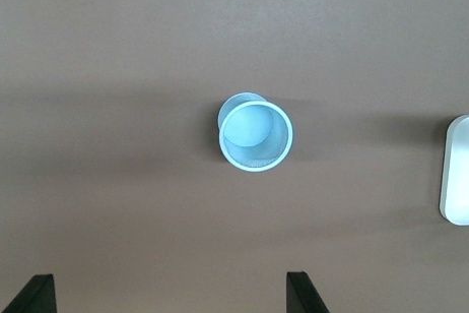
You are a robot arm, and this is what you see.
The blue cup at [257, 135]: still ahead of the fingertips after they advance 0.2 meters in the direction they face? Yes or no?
Yes

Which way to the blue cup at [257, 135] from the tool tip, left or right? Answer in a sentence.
To reach the blue cup at [257, 135], the hand has to go right.

